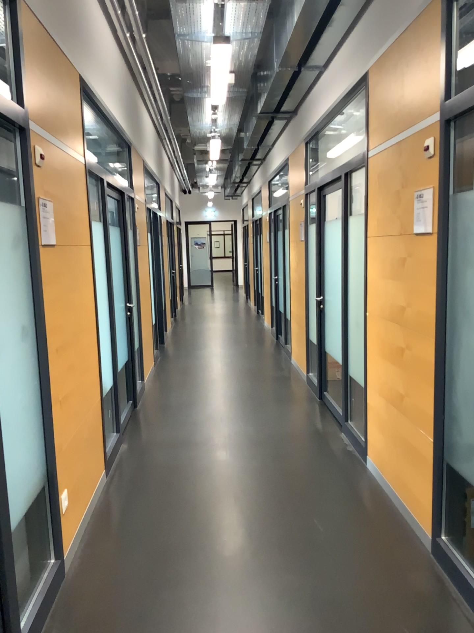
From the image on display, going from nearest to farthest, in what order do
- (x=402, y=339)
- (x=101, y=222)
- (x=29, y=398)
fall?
(x=29, y=398) → (x=402, y=339) → (x=101, y=222)

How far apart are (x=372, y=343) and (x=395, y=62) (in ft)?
5.35

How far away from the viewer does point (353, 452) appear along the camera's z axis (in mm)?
3834

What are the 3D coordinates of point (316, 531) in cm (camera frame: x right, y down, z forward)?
(43, 119, 281)

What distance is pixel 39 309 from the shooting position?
2.21 m

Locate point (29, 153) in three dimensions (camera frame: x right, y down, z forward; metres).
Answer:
(-0.89, -0.67, 2.26)

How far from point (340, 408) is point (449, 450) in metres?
2.26

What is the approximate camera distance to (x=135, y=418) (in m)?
4.80

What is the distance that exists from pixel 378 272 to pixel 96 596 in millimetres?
2258

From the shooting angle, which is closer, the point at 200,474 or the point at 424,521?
the point at 424,521

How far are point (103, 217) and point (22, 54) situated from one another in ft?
5.45

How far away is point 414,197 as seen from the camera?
8.71 ft

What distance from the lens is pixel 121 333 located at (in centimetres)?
429

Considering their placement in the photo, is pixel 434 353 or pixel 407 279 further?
pixel 407 279

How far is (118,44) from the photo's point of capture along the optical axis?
15.0 feet

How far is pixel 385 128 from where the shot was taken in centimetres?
296

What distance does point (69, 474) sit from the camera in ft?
8.83

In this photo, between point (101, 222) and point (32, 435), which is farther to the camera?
point (101, 222)

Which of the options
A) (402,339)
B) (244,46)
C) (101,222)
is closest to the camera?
(402,339)

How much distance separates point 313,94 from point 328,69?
486 mm

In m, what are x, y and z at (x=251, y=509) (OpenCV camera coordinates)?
(0.09, 1.17, 3.07)

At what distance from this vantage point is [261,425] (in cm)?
449

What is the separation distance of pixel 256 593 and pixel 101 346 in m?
1.82
